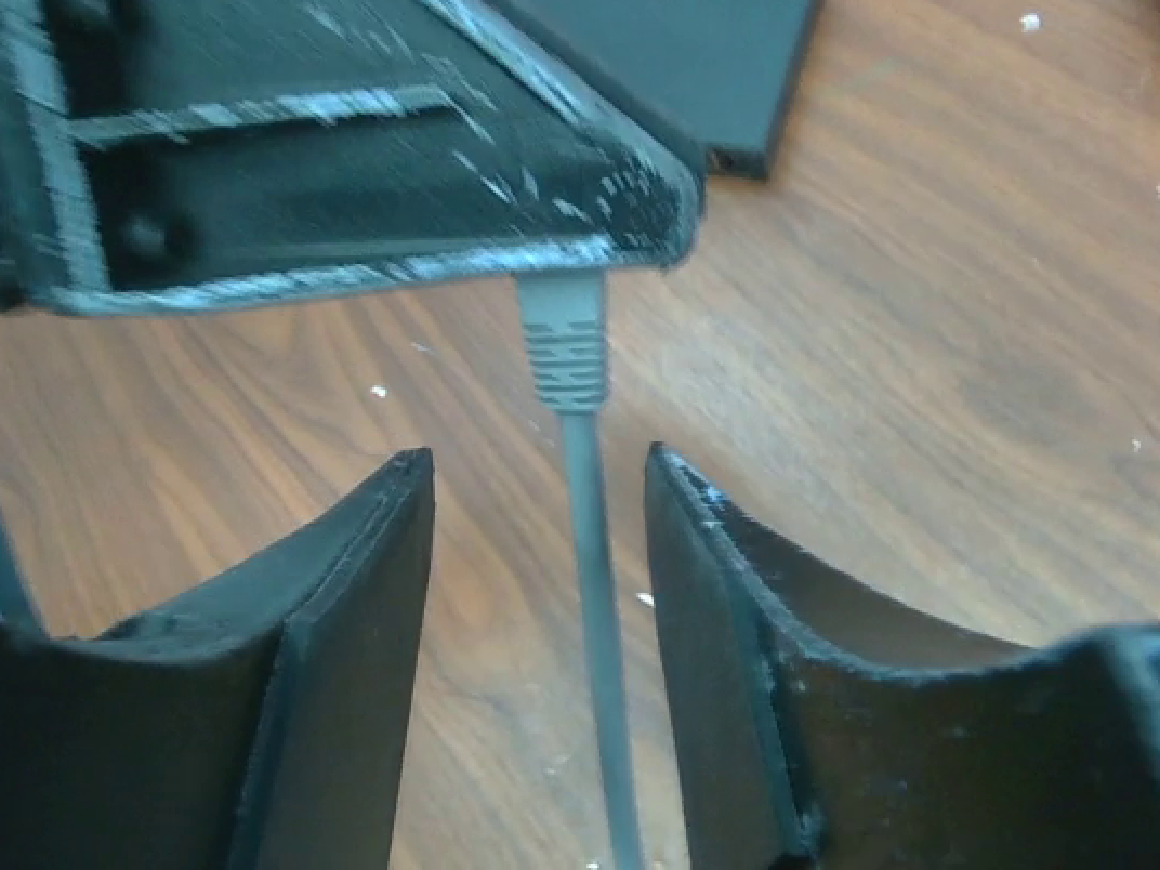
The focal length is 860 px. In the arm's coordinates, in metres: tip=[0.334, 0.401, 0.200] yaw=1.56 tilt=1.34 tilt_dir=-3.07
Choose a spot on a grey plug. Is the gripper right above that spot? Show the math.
Grey plug: at (563, 349)
Going straight down, the gripper lands at: (703, 621)
Offset right in the picture: about 0.014 m, ignoring height (the point only appears left of the landing spot because of the viewpoint)
Offset up in the picture: about 0.007 m
Picture right, in the arm's axes = (cos(yaw), sin(yaw)) = (cos(1.56), sin(1.56)) = (0.011, 1.000)
Picture up, in the arm's axes = (-sin(yaw), cos(yaw)) = (-1.000, 0.011)
Move = offset right * picture right + offset up * picture up = 0.014 * (0.011, 1.000) + 0.007 * (-1.000, 0.011) = (-0.007, 0.014) m
New position = tip + move = (0.334, 0.401) + (-0.007, 0.014) = (0.327, 0.415) m
Distance to move = sqrt((-0.007)^2 + 0.014^2) = 0.016 m
Lined up (within 0.02 m)? 0.016 < 0.02, so yes
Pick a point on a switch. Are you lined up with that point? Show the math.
Switch: at (667, 40)
Going straight down, the gripper lands at: (703, 621)
Offset right in the picture: about 0.009 m, ignoring height (the point only appears left of the landing spot because of the viewpoint)
Offset up in the picture: about 0.232 m
Picture right, in the arm's axes = (cos(yaw), sin(yaw)) = (cos(1.56), sin(1.56)) = (0.011, 1.000)
Picture up, in the arm's axes = (-sin(yaw), cos(yaw)) = (-1.000, 0.011)
Move = offset right * picture right + offset up * picture up = 0.009 * (0.011, 1.000) + 0.232 * (-1.000, 0.011) = (-0.232, 0.012) m
New position = tip + move = (0.334, 0.401) + (-0.232, 0.012) = (0.102, 0.413) m
Distance to move = sqrt((-0.232)^2 + 0.012^2) = 0.232 m
Lined up (within 0.02 m)? 0.232 >= 0.02, so no
